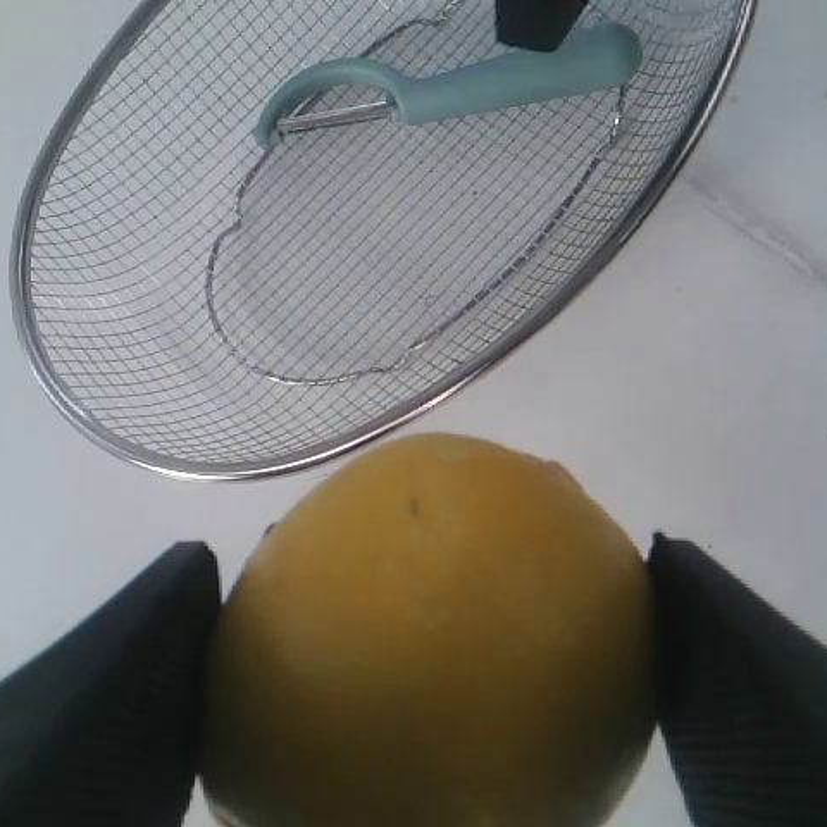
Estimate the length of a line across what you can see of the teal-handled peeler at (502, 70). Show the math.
Actual size ~ 16.6 cm
Opposite edges: (264, 110), (641, 48)
Size in pixels = sqrt((641 - 264)**2 + (110 - 48)**2) = 382 px
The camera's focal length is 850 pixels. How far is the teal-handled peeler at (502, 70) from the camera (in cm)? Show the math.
Depth = focal length * actual size / size in pixels = 850 * 16.6 / 382 = 36.9 cm
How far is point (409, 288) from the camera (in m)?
0.35
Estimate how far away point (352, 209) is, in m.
0.37
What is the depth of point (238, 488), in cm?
35.0
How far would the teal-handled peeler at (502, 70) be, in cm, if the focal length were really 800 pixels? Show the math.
Depth = focal length * actual size / size in pixels = 800 * 16.6 / 382 = 34.8 cm
